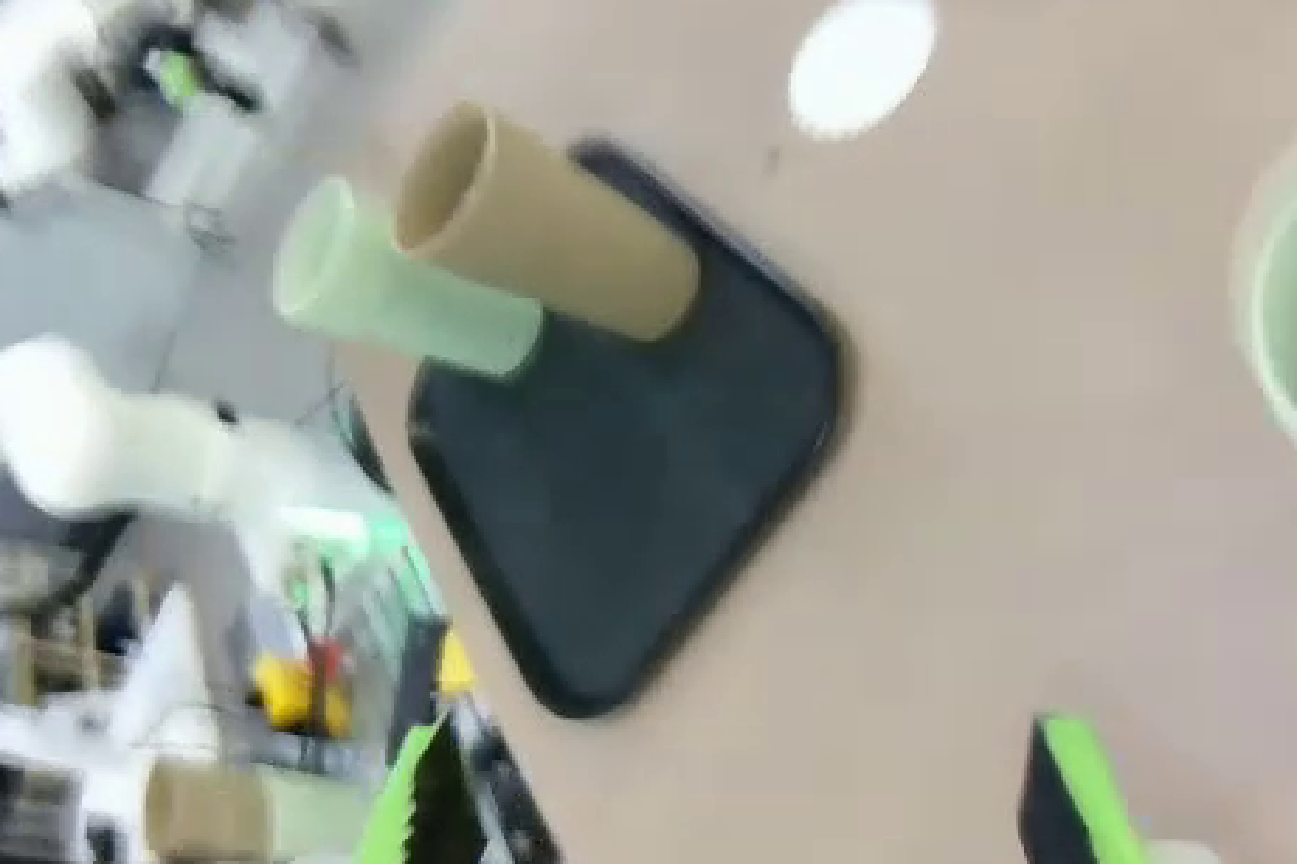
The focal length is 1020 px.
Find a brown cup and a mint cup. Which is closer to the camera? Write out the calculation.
Brown cup: at (493, 206), depth: about 45.7 cm
Mint cup: at (344, 285), depth: about 54.8 cm
Depths: 45.7 < 54.8
Answer: brown cup
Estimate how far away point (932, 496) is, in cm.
43.8
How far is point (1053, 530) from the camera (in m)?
0.396
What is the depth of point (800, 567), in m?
0.475
